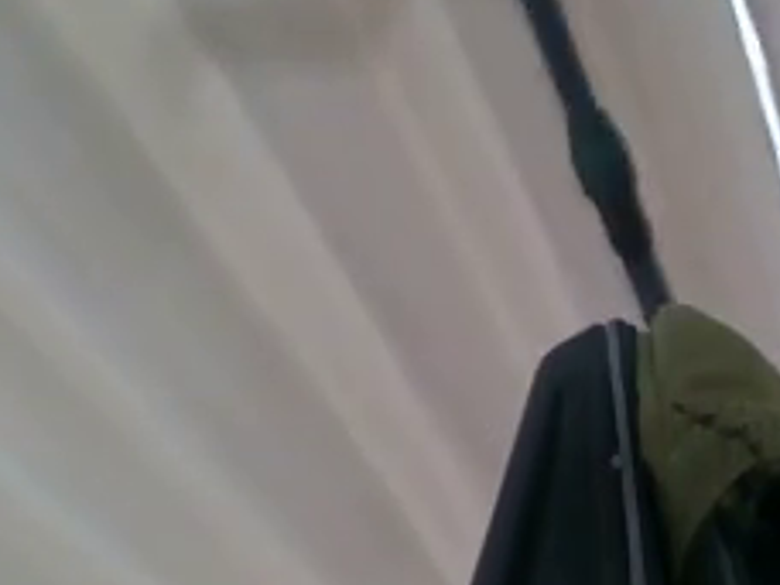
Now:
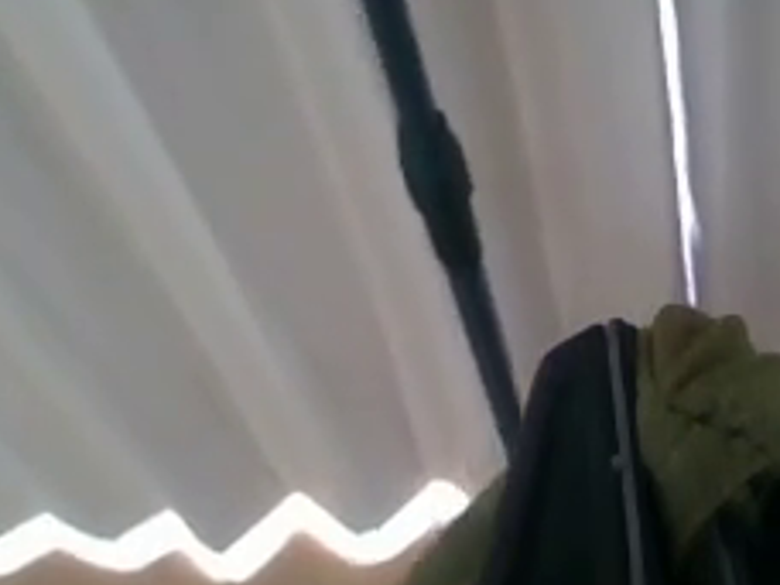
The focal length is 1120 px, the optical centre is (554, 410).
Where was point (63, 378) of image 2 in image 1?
[262, 540]
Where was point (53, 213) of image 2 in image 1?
[243, 372]
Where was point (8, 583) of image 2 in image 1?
out of view
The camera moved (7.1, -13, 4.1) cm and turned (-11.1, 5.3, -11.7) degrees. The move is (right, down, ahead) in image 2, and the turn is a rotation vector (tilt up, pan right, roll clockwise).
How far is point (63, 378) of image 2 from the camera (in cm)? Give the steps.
Match in image 1: (262, 540)
Lens distortion: small
Corrected for the turn = (262, 540) rotated by (11.1, -5.3, 11.7) degrees = (149, 249)
Parallax in y = 249 - 378 = -129 px
Pixels from centre = 249 - 410 = -161 px
Depth = (focal length * move down - pixels from centre * move ahead) / parallax = (1120 * (-13) - (-161) * 4.1) / (-129) = (-14560 - (-660.1)) / (-129) = -13899.9 / (-129) = 107.8 cm
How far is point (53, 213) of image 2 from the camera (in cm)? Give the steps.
Match in image 1: (243, 372)
Lens distortion: small
Corrected for the turn = (243, 372) rotated by (11.1, -5.3, 11.7) degrees = (155, 69)
Parallax in y = 69 - 213 = -144 px
Pixels from centre = 69 - 410 = -341 px
Depth = (focal length * move down - pixels from centre * move ahead) / parallax = (1120 * (-13) - (-341) * 4.1) / (-144) = (-14560 - (-1398.1)) / (-144) = -13161.9 / (-144) = 91.4 cm
